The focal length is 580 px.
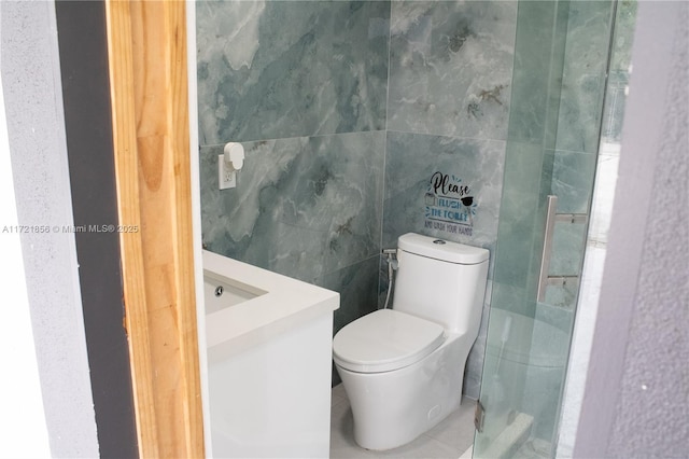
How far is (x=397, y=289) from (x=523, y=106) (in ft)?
4.10

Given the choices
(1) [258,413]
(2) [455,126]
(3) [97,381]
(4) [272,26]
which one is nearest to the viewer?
(3) [97,381]

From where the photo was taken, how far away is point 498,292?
5.71 ft

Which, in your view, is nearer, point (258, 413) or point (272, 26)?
point (258, 413)

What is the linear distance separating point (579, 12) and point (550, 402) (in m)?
0.95

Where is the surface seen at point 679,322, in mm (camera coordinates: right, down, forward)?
(216, 60, 373)

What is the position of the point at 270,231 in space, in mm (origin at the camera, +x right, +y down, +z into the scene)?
(-297, 7, 2332)

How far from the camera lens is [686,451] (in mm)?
385

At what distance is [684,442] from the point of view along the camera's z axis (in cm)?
38

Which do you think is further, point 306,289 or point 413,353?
point 413,353

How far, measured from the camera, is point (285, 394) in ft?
5.11

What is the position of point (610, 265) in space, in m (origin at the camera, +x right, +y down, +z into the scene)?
(0.19, 0.03, 0.40)

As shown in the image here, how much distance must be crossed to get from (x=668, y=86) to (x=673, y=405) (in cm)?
21

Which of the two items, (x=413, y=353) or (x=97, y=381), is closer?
(x=97, y=381)

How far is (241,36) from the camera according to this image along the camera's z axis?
205 centimetres

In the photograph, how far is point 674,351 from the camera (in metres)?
0.38

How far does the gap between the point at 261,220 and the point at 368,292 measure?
0.86 m

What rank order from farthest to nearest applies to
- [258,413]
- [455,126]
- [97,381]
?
[455,126] > [258,413] > [97,381]

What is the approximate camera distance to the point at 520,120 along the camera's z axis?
1.62 metres

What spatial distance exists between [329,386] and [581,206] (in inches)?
34.3

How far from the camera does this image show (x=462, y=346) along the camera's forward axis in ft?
8.39

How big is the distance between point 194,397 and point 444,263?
1.79 meters

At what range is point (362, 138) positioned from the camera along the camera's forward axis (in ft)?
8.80
